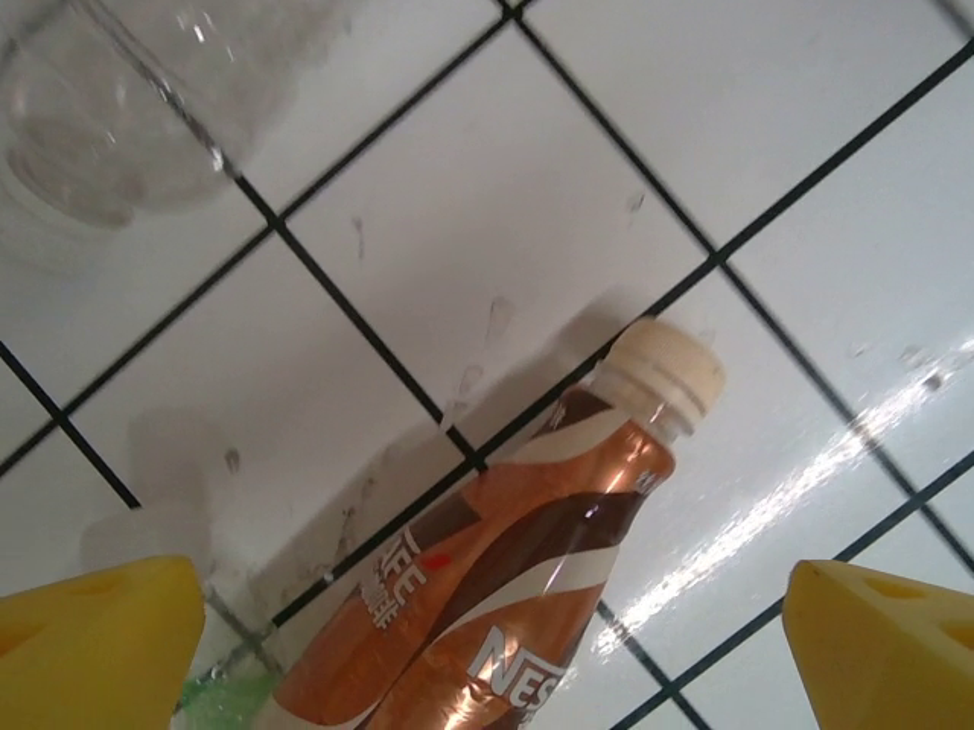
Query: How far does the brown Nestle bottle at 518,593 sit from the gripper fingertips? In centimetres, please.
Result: roughly 5.7 centimeters
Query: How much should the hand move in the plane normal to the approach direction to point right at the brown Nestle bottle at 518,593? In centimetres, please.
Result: right: 0.7 centimeters and down: 4.2 centimeters
